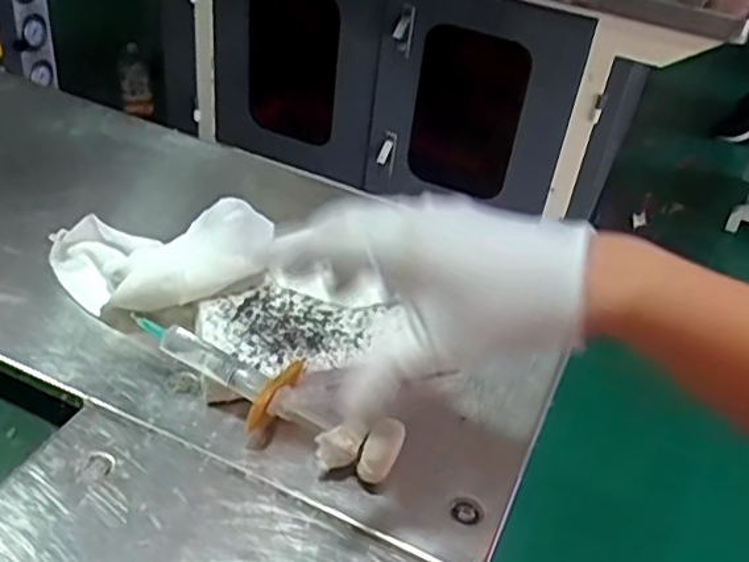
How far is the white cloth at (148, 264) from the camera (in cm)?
50.6
